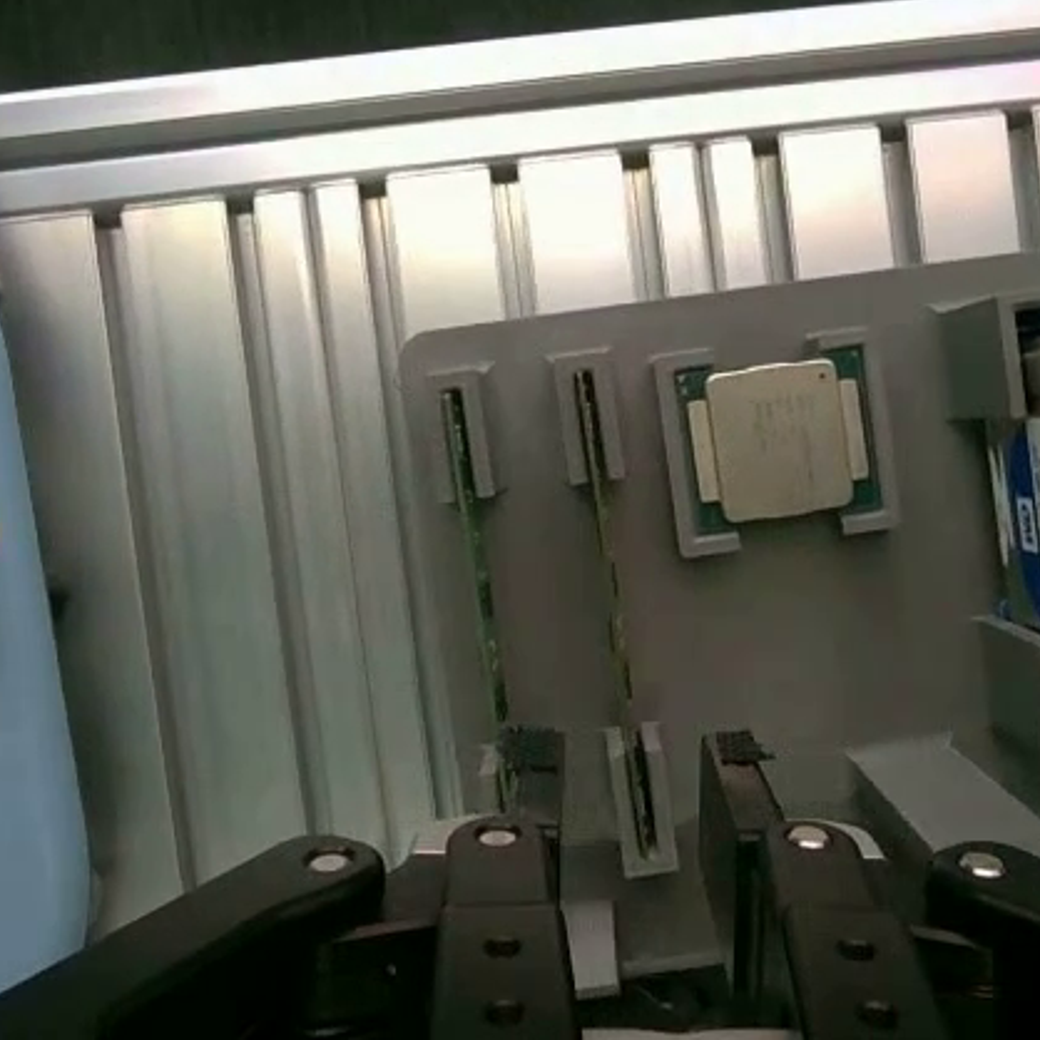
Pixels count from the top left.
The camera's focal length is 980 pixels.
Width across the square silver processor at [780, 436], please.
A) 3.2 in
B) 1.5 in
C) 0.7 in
B
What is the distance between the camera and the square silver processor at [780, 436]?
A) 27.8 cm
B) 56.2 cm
A
